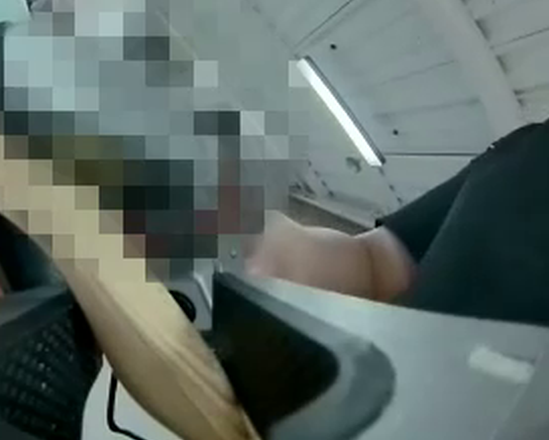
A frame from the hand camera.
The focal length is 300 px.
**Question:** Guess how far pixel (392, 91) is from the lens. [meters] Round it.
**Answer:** 2.6 m.

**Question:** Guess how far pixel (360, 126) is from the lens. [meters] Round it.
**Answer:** 2.9 m.

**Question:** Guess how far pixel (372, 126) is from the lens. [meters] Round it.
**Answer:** 3.3 m.

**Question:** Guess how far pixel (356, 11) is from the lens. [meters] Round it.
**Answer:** 2.1 m.

